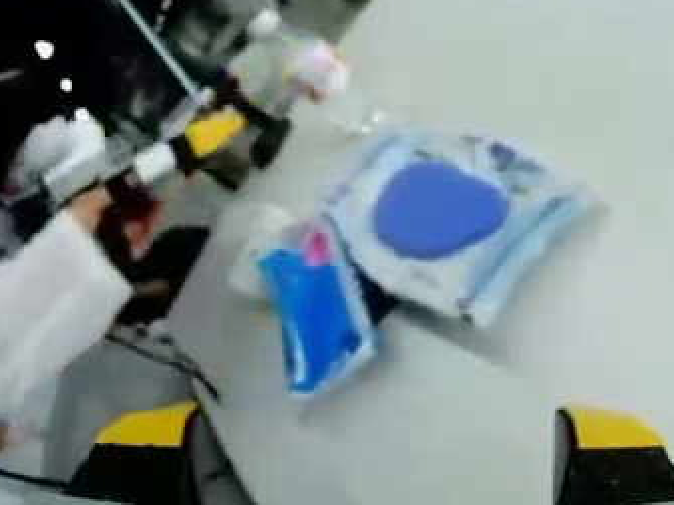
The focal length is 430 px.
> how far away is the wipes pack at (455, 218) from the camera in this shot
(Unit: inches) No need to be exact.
~10 inches
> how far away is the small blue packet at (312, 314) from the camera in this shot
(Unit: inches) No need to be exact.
~12 inches
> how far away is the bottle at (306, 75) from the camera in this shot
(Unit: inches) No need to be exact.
~16 inches
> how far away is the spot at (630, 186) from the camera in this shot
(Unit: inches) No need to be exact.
~8 inches
